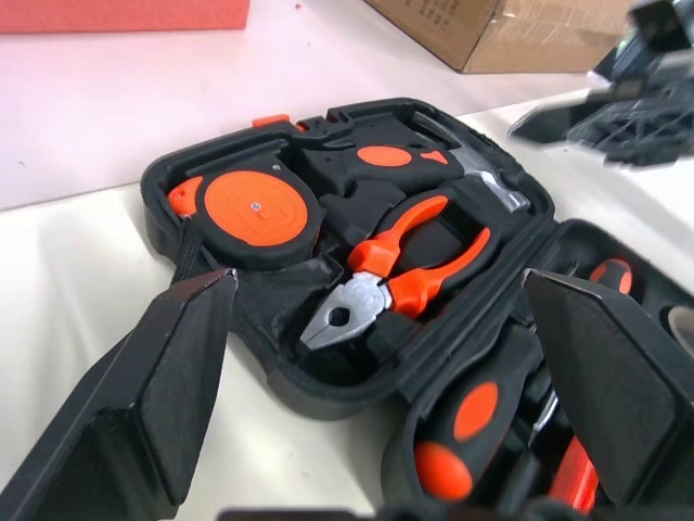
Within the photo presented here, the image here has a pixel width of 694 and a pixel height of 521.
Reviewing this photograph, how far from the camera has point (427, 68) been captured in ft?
1.542

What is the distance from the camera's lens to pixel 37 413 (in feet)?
0.468

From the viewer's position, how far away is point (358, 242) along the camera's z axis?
200mm

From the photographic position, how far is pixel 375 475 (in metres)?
0.165

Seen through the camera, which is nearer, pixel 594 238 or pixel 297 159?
pixel 297 159

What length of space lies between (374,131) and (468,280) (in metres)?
0.119

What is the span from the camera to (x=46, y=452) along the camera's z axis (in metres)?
0.054

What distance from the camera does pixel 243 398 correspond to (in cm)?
16.9

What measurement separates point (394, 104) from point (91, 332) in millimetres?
231

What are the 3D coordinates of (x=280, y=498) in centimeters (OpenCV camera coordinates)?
(-2.4, 8.3, 15.0)

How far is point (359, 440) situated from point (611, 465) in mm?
112

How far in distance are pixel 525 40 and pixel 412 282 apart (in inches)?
17.57

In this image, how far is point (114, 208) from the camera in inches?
8.24

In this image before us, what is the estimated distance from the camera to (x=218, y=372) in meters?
0.090

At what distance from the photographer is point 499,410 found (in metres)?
0.161

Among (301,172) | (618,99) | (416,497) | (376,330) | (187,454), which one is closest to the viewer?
(187,454)

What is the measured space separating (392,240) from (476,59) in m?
0.365

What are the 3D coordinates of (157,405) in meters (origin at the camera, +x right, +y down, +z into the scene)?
(-0.028, 0.021, 0.063)

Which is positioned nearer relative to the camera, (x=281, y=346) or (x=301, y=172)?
(x=281, y=346)

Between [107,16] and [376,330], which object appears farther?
[107,16]

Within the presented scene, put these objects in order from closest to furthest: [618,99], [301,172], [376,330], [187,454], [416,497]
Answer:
1. [187,454]
2. [416,497]
3. [376,330]
4. [301,172]
5. [618,99]

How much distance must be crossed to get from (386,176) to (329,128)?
0.141ft

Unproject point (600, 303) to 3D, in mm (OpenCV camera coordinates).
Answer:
(45, 7, 77)
